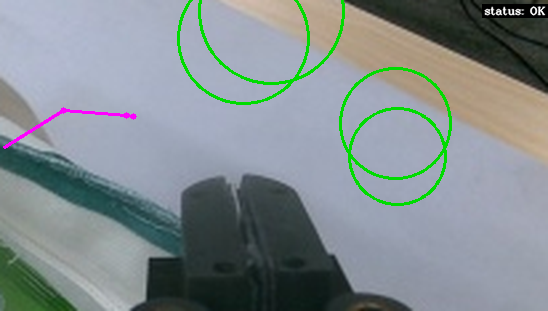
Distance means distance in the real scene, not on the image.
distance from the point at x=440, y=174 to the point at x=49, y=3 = 30.9cm
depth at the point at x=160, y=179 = 33.6cm
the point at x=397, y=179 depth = 34.4cm
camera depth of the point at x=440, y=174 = 34.9cm
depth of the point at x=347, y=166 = 34.9cm
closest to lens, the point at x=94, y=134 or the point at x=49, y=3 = the point at x=94, y=134
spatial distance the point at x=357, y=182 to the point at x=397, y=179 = 2.3cm
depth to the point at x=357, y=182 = 34.2cm
